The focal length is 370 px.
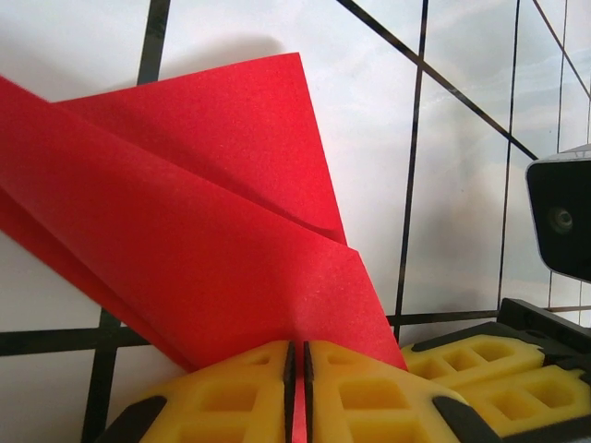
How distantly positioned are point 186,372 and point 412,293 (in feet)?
0.304

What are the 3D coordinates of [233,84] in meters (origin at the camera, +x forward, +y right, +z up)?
(0.085, -0.014, 0.033)

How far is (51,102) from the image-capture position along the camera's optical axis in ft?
0.207

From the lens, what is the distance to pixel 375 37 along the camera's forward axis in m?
0.123

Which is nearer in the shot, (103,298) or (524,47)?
(103,298)

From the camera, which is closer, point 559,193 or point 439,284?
point 559,193

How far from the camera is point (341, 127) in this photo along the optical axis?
11.3 centimetres

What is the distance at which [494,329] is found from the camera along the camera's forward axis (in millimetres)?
131

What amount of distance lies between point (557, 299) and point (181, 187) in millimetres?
313

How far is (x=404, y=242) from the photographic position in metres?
0.137

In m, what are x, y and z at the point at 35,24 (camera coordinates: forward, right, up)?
(0.061, -0.044, 0.034)

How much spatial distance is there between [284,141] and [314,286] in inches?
1.51

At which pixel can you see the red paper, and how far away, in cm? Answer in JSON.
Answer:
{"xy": [203, 221], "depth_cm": 7.6}

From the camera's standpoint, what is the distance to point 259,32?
0.092m

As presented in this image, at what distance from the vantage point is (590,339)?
11.9 cm

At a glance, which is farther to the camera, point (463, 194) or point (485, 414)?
point (463, 194)

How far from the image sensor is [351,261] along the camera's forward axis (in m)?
0.104

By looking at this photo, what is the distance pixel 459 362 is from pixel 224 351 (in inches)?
3.27
